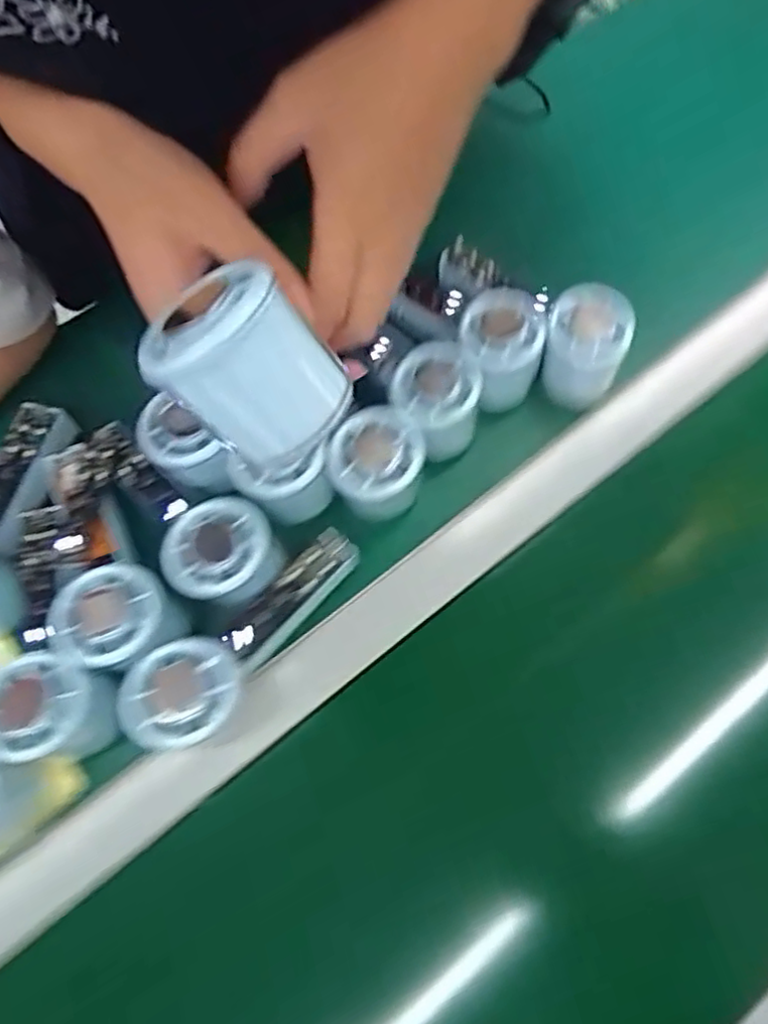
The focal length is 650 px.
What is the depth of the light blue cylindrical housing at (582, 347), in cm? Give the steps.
Edges: (585, 282), (585, 410)
True span ≈ 9.0 cm
Span in the image = 410 − 282 = 128 px
Distance = focal length × true span ÷ span in the image = 650 × 9.0 ÷ 128 = 45.7 cm
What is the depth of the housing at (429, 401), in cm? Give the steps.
Edges: (435, 341), (435, 462)
True span ≈ 8.3 cm
Span in the image = 462 − 341 = 121 px
Distance = focal length × true span ÷ span in the image = 650 × 8.3 ÷ 121 = 44.6 cm
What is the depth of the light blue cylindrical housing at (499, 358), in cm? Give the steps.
Edges: (501, 287), (501, 413)
True span ≈ 9.0 cm
Span in the image = 413 − 287 = 126 px
Distance = focal length × true span ÷ span in the image = 650 × 9.0 ÷ 126 = 46.4 cm
